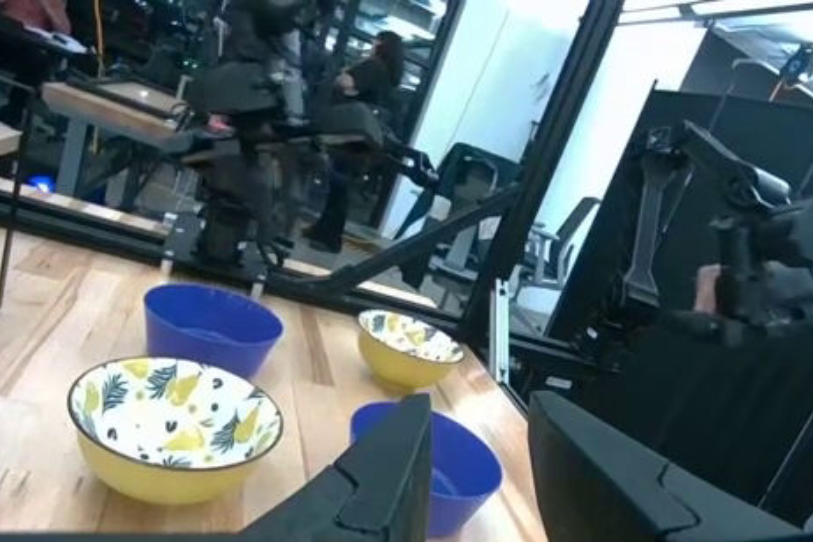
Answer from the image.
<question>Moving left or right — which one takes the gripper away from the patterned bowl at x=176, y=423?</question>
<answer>right</answer>
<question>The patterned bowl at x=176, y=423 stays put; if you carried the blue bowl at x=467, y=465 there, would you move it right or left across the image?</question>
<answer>left</answer>
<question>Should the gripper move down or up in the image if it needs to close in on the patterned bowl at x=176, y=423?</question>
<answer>down</answer>
